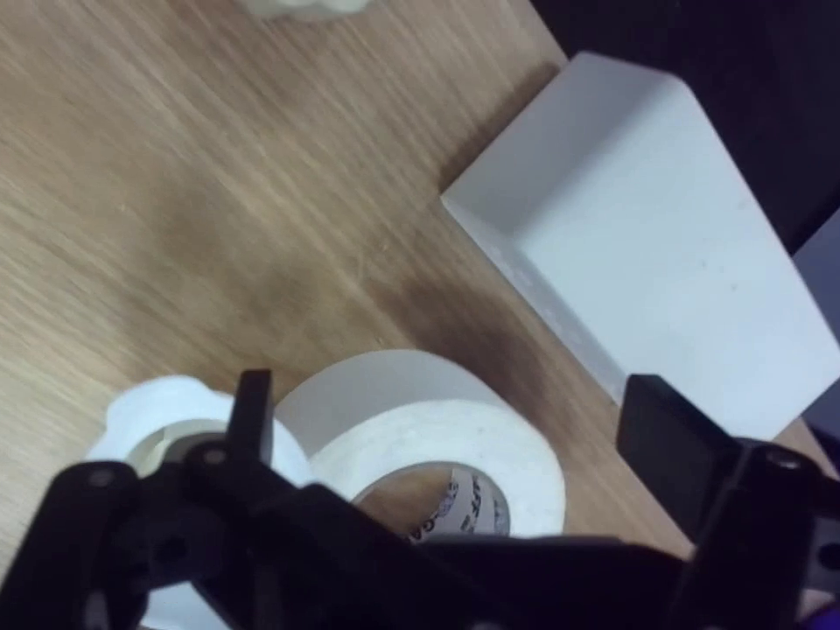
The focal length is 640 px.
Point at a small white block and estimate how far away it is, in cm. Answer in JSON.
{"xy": [601, 202], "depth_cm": 21.4}
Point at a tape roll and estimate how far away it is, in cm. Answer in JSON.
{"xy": [395, 412], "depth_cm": 24.0}
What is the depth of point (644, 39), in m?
1.128
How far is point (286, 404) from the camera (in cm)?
27.0
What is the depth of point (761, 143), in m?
1.269
